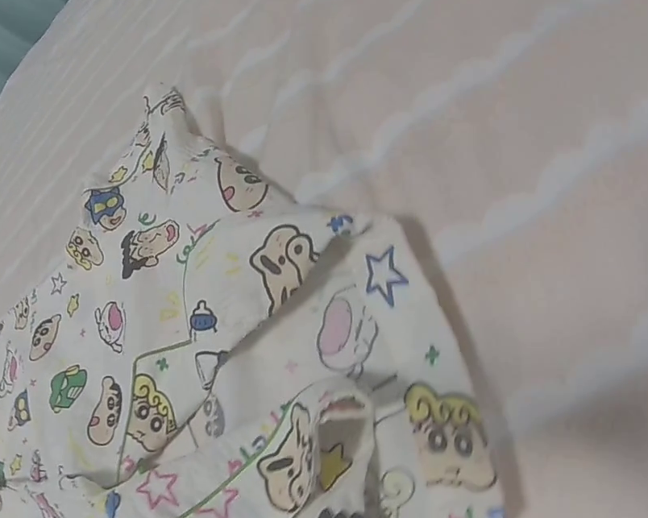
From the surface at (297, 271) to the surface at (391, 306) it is five centimetres.
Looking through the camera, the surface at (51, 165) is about fifty-one centimetres away.
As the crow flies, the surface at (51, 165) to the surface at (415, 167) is fifty-two centimetres.
